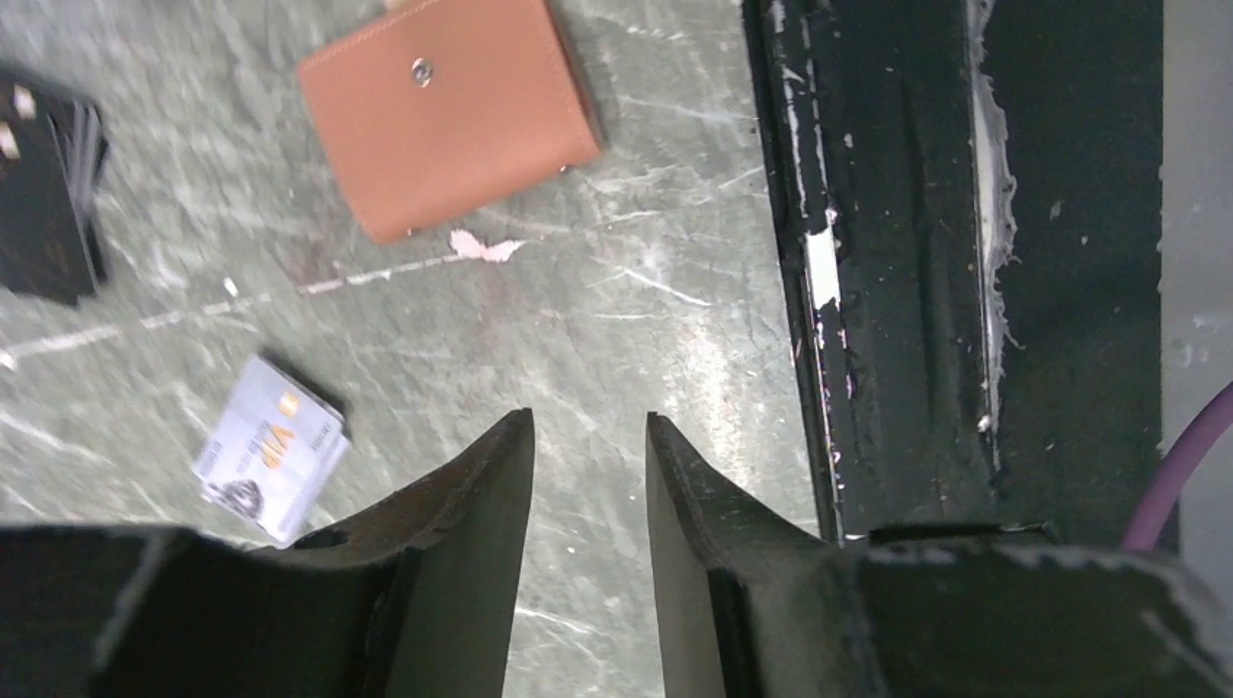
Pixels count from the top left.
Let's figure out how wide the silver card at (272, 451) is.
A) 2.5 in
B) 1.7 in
A
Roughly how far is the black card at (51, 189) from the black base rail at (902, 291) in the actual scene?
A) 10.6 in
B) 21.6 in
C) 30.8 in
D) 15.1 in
D
